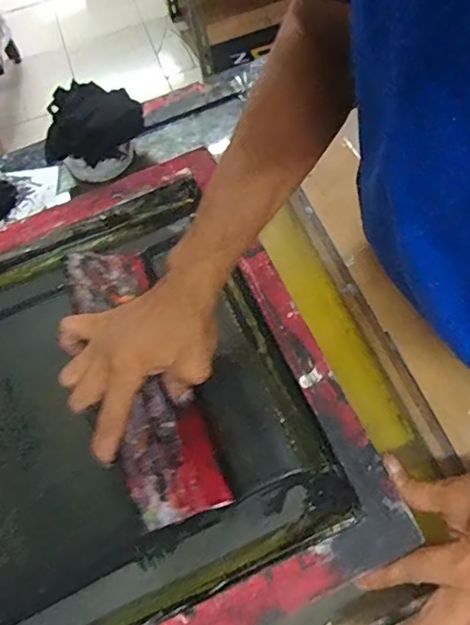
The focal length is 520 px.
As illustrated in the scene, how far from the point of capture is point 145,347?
1.280ft

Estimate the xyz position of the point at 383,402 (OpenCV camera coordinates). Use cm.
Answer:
(14.3, 8.3, 52.0)

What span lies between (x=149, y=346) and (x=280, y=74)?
0.737 ft

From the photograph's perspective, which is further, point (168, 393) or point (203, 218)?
point (168, 393)

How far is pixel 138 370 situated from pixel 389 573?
9.00 inches

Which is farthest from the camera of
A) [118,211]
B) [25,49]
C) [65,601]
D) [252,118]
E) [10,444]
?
[25,49]

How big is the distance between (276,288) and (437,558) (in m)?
0.24

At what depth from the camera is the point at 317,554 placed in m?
0.40

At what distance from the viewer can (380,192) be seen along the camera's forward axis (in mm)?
344

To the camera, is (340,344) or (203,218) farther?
(340,344)

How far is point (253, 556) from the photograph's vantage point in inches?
16.93

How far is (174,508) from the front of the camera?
15.81 inches

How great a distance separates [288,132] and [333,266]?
168 mm

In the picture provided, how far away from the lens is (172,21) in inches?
67.05

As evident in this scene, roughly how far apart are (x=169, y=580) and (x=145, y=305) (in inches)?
8.32

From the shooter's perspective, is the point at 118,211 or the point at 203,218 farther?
the point at 118,211

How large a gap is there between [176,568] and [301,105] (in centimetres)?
37.2

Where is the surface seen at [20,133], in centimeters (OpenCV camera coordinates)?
(-68.4, -57.8, 160.9)

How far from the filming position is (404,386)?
1.573ft

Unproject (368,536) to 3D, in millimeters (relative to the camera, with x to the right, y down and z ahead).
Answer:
(96, 158, 398)

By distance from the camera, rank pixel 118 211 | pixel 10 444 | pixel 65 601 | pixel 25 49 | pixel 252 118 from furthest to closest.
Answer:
1. pixel 25 49
2. pixel 118 211
3. pixel 10 444
4. pixel 65 601
5. pixel 252 118

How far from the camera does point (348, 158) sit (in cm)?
56.3

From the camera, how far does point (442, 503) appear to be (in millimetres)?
401
